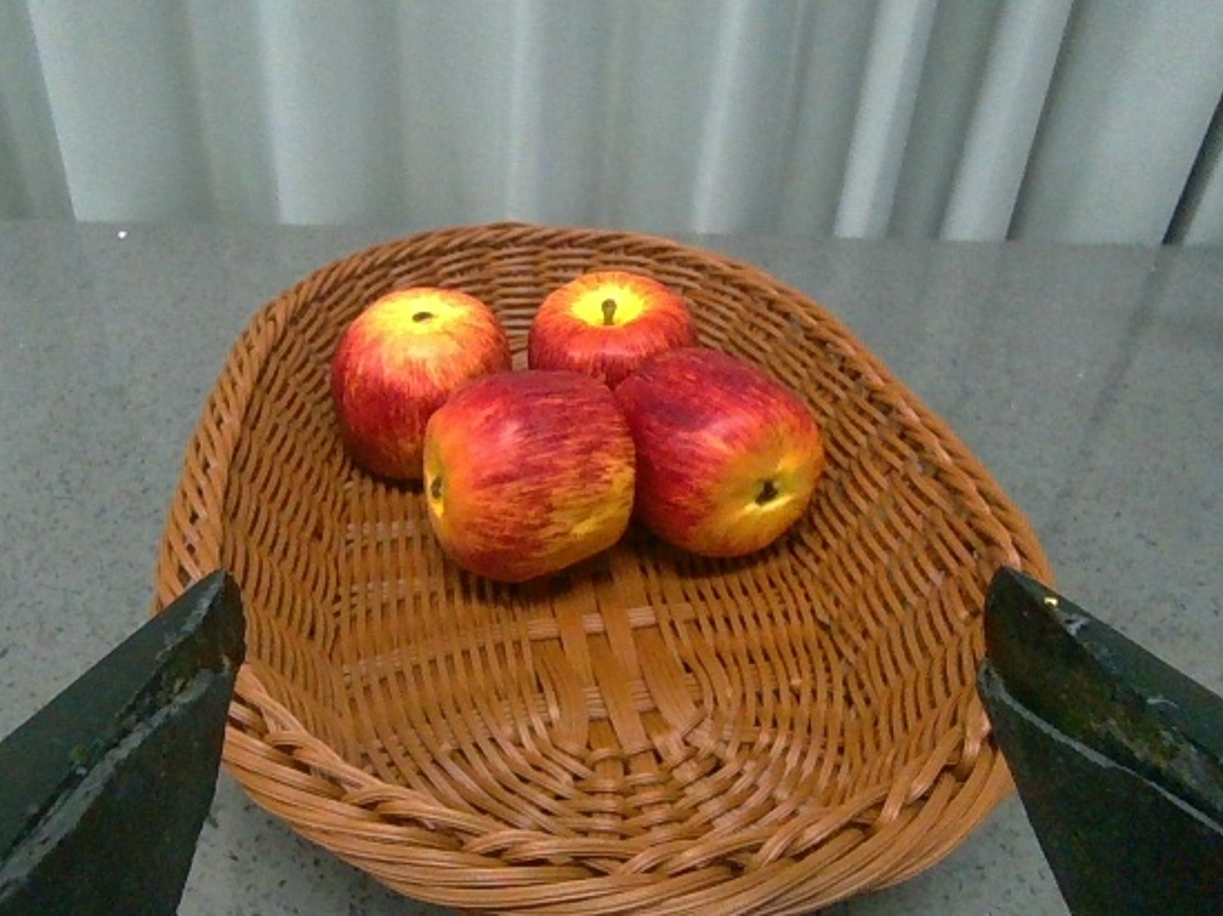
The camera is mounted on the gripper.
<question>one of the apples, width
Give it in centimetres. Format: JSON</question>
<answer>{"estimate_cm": 6.6}</answer>
